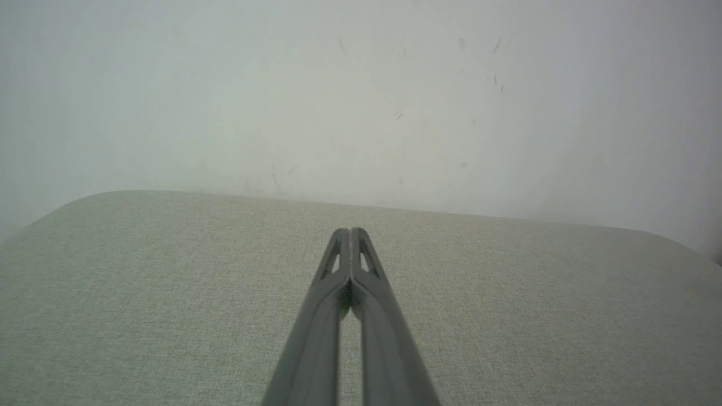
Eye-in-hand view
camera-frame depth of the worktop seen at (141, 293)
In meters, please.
The camera is 0.241 meters from the worktop seen at (141, 293).

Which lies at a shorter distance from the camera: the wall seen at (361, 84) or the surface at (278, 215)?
The surface at (278, 215).

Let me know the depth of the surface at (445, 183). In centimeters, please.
Around 60.1 centimeters.

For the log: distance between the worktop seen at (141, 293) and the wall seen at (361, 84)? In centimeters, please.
That's roughly 42.3 centimeters.

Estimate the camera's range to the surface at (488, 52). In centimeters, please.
The depth is 46.6 centimeters.

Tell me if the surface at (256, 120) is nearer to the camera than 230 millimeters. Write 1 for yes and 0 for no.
0

